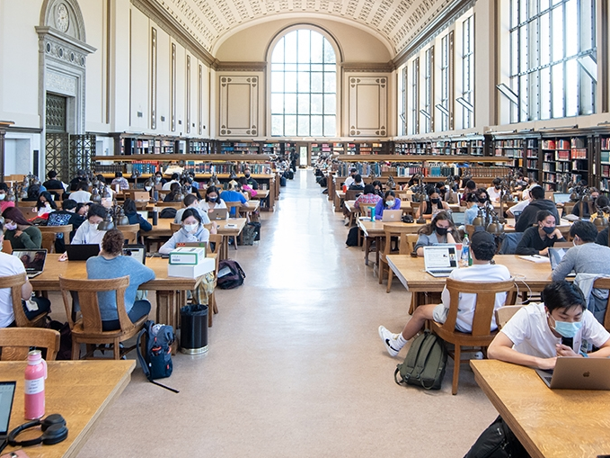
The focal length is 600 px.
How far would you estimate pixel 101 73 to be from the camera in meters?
19.7

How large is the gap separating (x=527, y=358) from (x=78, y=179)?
10068 millimetres

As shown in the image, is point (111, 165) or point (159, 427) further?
point (111, 165)

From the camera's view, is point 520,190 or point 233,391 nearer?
point 233,391

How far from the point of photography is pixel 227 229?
7958mm

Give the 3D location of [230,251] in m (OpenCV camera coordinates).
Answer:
(-1.30, 0.34, 10.72)

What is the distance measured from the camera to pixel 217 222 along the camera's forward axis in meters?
8.47

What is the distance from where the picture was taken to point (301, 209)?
17.2 metres

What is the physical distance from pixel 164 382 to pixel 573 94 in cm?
1402

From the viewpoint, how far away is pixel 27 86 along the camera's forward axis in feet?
47.5

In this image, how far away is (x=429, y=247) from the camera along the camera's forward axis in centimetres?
553

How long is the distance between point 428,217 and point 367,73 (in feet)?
112

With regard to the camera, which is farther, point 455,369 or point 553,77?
point 553,77

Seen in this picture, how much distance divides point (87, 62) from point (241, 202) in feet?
32.3

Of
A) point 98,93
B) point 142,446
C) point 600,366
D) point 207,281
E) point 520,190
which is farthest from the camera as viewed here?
point 98,93

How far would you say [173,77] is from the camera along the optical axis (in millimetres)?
29036

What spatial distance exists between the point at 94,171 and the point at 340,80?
27.5 m

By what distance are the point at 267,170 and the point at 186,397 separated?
14.4 m

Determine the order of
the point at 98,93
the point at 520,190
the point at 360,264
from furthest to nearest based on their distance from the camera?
the point at 98,93 → the point at 520,190 → the point at 360,264

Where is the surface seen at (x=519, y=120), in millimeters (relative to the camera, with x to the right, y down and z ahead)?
(7055, -3619, 19220)

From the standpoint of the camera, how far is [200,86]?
36.0 m

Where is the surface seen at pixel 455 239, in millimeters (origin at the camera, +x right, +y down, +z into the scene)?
(1647, 85, 6564)

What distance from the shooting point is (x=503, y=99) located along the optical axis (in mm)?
20535
